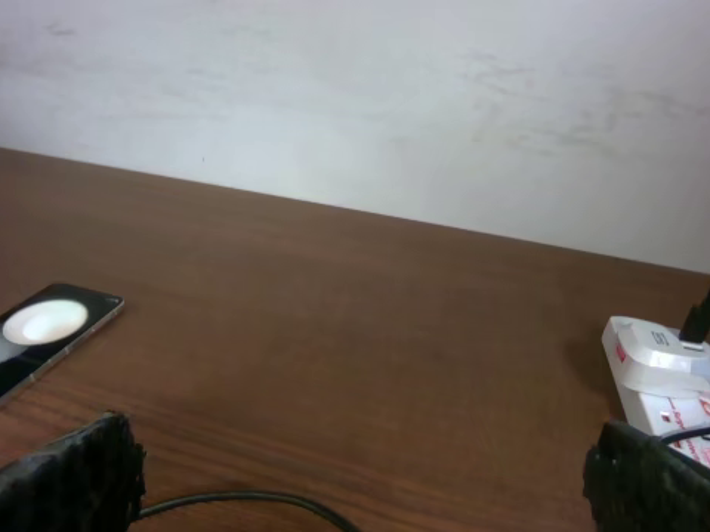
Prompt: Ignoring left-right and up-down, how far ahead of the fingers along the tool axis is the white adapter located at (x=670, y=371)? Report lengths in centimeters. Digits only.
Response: 19.6

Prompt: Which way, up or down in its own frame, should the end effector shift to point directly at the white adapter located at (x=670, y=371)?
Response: down

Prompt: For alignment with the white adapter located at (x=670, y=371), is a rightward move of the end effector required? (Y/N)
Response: Y

